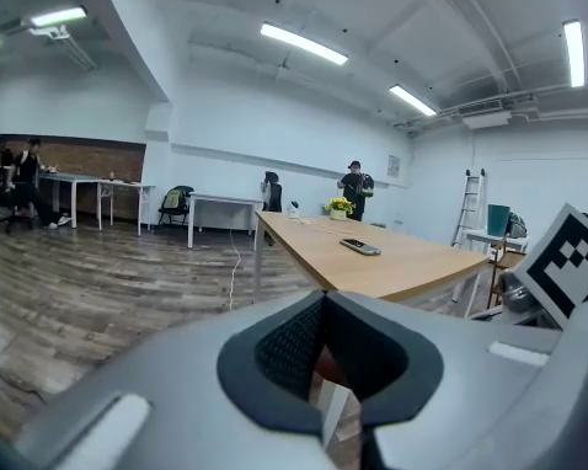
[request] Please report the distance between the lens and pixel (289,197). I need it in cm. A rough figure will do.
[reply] Roughly 358 centimeters from the viewpoint.
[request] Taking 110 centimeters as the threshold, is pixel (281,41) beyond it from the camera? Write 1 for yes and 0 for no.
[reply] 1
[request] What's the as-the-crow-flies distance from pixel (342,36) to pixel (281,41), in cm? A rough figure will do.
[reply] About 97 centimeters apart.
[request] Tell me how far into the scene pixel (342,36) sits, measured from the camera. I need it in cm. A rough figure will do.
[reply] Approximately 171 centimeters.
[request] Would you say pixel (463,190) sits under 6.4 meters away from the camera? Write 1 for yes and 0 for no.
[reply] 1
